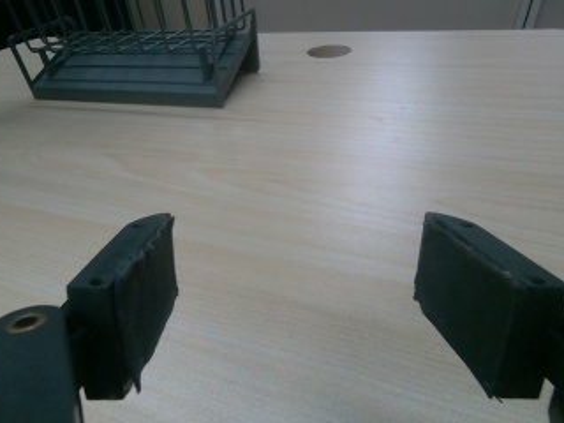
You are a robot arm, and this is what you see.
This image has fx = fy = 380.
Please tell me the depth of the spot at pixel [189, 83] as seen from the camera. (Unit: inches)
15.9 in
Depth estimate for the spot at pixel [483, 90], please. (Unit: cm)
38.5 cm
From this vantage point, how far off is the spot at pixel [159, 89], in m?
0.405 m
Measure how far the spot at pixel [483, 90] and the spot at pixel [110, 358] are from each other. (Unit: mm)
418 mm
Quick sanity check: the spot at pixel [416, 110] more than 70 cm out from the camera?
no
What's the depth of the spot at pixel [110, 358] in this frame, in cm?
6.6 cm
